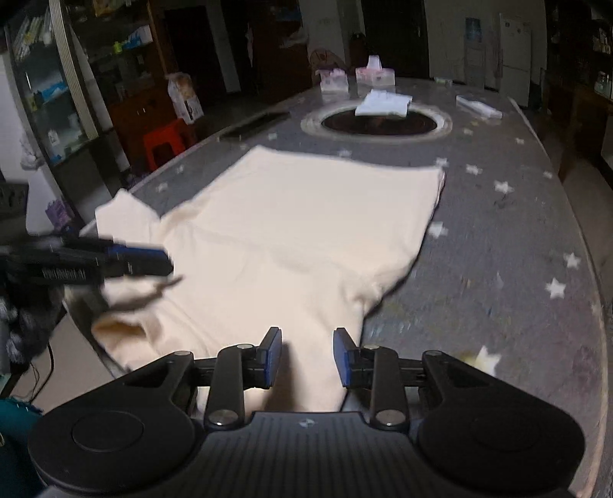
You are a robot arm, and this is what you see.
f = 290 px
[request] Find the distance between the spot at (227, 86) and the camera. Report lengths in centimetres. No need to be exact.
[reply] 419 cm
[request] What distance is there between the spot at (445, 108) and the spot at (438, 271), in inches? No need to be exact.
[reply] 22 in
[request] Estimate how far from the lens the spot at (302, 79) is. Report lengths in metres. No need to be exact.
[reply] 3.62 m
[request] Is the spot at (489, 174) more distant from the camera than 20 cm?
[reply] Yep
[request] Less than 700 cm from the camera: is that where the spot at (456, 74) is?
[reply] Yep
